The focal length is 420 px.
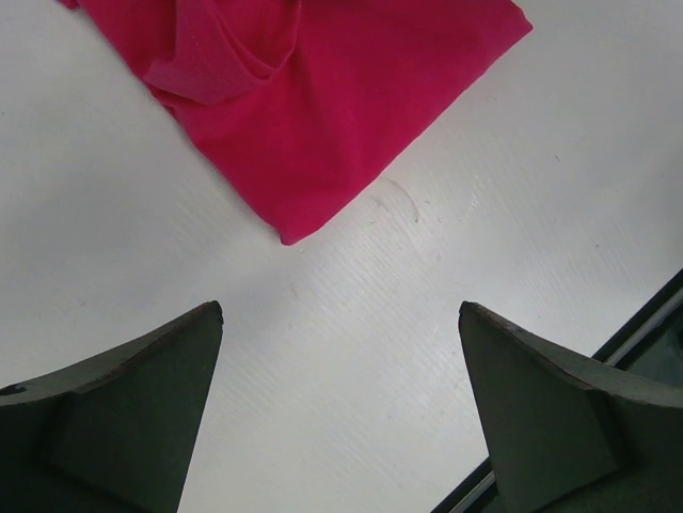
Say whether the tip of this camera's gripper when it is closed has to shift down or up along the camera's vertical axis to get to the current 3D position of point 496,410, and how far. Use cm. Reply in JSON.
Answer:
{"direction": "down", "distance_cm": 2.3}

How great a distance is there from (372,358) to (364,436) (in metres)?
0.062

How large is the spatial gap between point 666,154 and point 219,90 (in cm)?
34.3

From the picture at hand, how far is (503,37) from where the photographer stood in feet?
0.740

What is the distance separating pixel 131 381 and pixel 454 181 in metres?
0.243

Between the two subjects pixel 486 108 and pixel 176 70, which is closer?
pixel 176 70

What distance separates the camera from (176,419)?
0.109 meters

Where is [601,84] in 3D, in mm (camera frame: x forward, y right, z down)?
(299, 186, -129)

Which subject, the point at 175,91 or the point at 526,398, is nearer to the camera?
the point at 526,398

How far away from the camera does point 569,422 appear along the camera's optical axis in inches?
3.05

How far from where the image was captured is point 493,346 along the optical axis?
11.7 centimetres

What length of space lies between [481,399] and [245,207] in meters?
0.173

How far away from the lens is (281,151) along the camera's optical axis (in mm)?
232

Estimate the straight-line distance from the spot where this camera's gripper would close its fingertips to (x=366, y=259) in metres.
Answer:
0.130

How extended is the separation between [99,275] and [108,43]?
0.397ft

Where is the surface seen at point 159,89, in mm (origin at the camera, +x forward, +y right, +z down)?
(216, -96, -90)

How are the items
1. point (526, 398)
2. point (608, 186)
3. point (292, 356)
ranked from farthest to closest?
point (608, 186) → point (292, 356) → point (526, 398)

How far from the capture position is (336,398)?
295mm

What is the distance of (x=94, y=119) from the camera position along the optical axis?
0.704 ft

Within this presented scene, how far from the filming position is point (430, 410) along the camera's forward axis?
32.1 centimetres

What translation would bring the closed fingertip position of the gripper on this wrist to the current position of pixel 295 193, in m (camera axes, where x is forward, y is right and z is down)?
(0.087, -0.026, -0.056)

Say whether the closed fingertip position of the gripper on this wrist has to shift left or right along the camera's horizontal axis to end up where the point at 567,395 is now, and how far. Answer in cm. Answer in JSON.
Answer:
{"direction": "right", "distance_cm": 4.4}

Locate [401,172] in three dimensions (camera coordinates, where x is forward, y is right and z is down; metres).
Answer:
(0.271, 0.037, -0.058)

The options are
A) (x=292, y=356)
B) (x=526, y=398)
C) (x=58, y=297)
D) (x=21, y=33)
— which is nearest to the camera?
(x=526, y=398)

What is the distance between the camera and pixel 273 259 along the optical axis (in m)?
0.259

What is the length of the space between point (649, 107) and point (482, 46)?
18.4 centimetres

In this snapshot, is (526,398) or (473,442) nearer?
(526,398)
